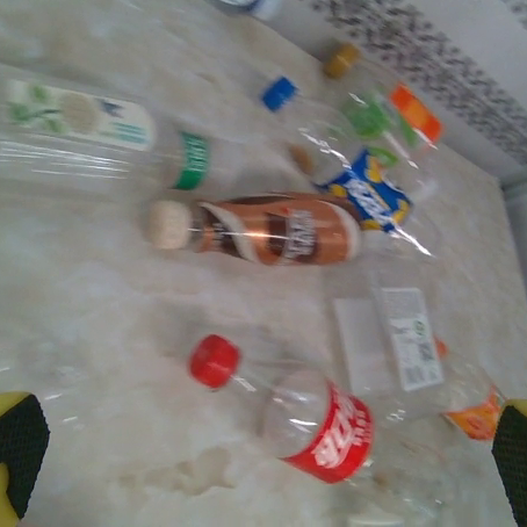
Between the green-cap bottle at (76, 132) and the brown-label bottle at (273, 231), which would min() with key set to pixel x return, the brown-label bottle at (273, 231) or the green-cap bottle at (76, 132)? The green-cap bottle.
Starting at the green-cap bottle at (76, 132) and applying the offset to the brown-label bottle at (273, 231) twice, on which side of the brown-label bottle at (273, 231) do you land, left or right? Right.
